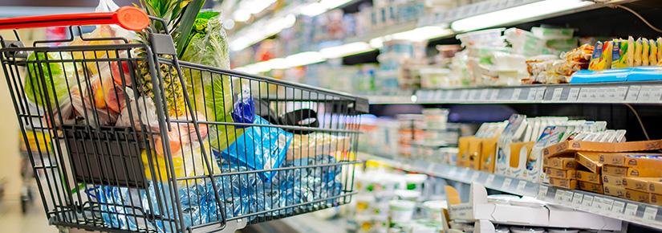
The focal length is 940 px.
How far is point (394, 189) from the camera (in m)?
4.436
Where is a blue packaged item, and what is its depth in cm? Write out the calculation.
Location: (258, 148)
Edges: (220, 161), (292, 136)
Size in pixels = √((292 - 220)² + (161 - 136)²) = 76 px
Real size ≈ 20.9 cm
Distance = focal length · real size / size in pixels = 940 · 20.9 / 76 = 258.5 cm
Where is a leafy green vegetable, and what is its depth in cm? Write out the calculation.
Location: (50, 78)
Edges: (41, 106), (56, 52)
Size in pixels = √((56 - 41)² + (106 - 52)²) = 56 px
Real size ≈ 14.2 cm
Distance = focal length · real size / size in pixels = 940 · 14.2 / 56 = 238.4 cm
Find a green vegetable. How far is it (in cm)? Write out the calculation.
Location: (210, 83)
Edges: (202, 12), (221, 149)
Size in pixels = √((221 - 202)² + (149 - 12)²) = 138 px
Real size ≈ 36.1 cm
Distance = focal length · real size / size in pixels = 940 · 36.1 / 138 = 245.9 cm
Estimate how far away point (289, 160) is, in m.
2.714
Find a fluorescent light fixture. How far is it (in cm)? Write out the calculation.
Location: (412, 34)
Edges: (369, 42), (452, 30)
Size in pixels = √((452 - 369)² + (42 - 30)²) = 84 px
Real size ≈ 42.4 cm
Distance = focal length · real size / size in pixels = 940 · 42.4 / 84 = 474.5 cm
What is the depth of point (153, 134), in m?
2.241
